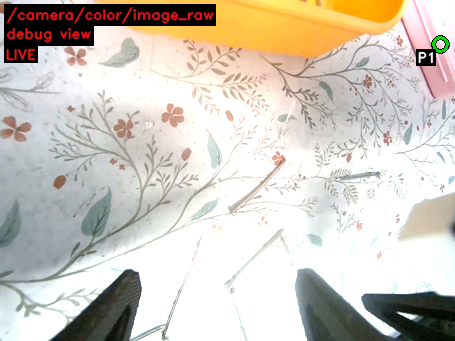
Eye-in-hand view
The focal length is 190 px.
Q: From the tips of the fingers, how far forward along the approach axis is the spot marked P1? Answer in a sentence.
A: The forward offset of the spot marked P1 from the gripper's fingertips along the gripper's axis is 22.5 cm.
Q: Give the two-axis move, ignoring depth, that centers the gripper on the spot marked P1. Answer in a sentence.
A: The horizontal and vertical correction to target the spot marked P1 is 28.8 cm to the right and 11.3 cm up.
